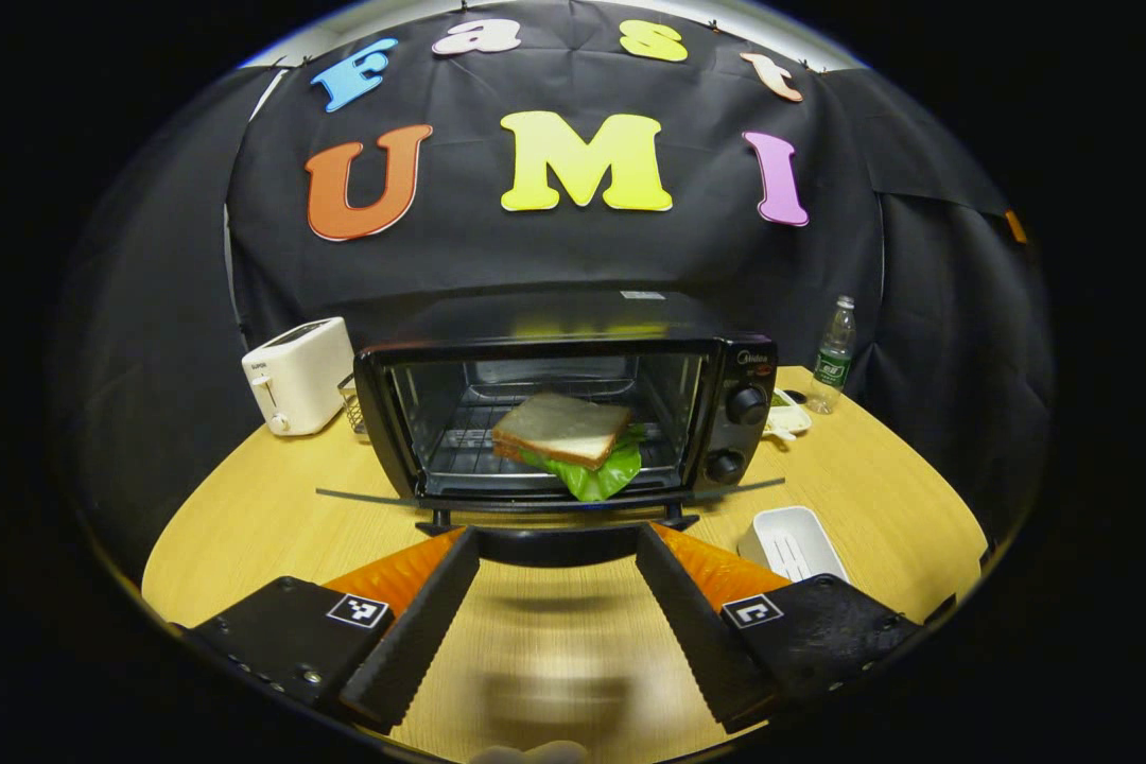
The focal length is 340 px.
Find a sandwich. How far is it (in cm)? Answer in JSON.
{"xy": [570, 436], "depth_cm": 28.7}
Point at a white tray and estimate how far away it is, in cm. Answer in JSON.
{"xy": [786, 544], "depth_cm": 22.4}
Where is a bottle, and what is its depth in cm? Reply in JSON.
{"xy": [838, 337], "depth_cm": 37.5}
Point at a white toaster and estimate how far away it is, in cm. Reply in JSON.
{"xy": [296, 369], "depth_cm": 36.4}
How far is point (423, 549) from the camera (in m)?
0.113
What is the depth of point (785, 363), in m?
0.702
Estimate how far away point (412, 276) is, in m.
0.556
